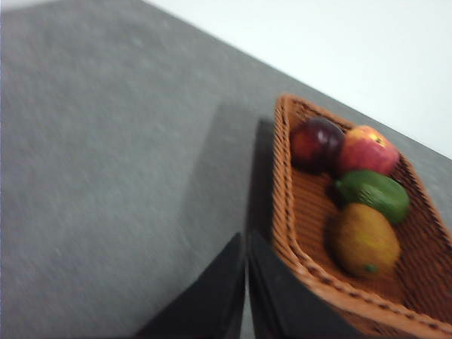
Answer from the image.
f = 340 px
The red apple @ [366, 149] is to the right of the end effector, true? (Y/N) Answer: Y
how far forward along the gripper's axis is the red apple @ [366, 149] relative to the finger tips
Report lengths in centimeters. Answer: 26.3 centimeters
